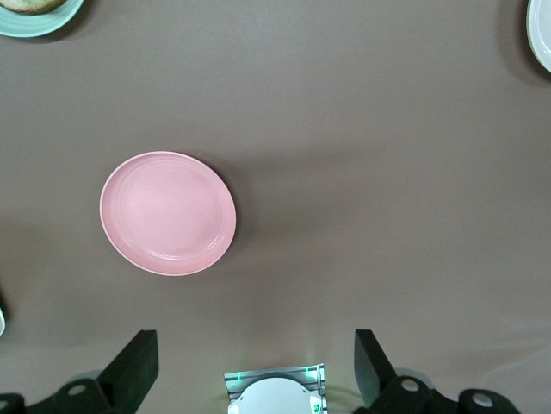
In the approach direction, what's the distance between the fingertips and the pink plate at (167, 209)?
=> 350 mm
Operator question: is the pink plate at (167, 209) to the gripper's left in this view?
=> yes
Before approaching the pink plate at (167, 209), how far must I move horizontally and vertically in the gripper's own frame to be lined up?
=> left: 160 mm / up: 34 mm
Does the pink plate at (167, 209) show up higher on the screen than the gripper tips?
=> yes
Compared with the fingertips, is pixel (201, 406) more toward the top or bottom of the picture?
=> bottom
